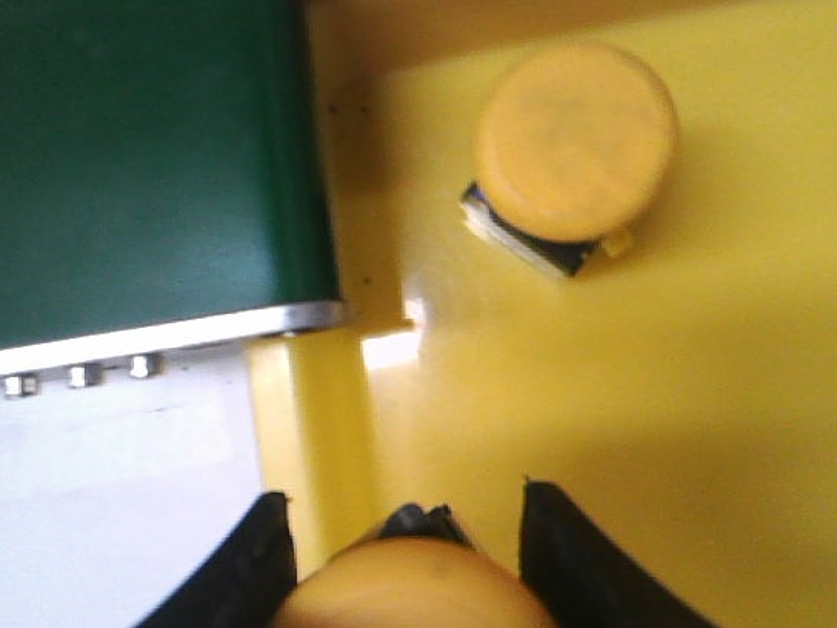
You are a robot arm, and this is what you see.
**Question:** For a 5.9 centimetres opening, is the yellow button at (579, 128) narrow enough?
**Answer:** yes

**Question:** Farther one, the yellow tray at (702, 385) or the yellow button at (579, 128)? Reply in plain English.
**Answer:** Seen from the camera, of the yellow tray at (702, 385) and the yellow button at (579, 128) the further one is the yellow tray.

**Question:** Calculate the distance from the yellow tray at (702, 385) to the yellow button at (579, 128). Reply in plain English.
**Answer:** The yellow tray at (702, 385) and the yellow button at (579, 128) sit about 9.8 centimetres from each other.

